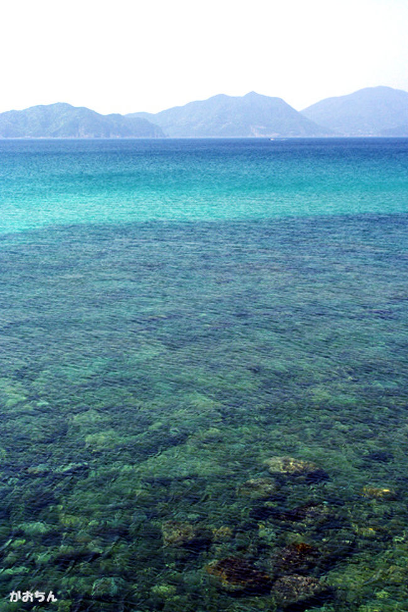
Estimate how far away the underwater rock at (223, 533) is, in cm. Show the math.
Endpoints: (212, 533), (233, 533)
True size ~ 28.6 cm
Size in pixels = 233 - 212 = 21 px
Focal length ~ 570 px
Distance from the camera = focal length * true size / size in pixels = 570 * 28.6 / 21 = 776.3 cm
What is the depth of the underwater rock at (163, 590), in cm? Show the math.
Endpoints: (151, 591), (176, 591)
True size ~ 30.1 cm
Size in pixels = 176 - 151 = 25 px
Distance from the camera = focal length * true size / size in pixels = 570 * 30.1 / 25 = 686.3 cm
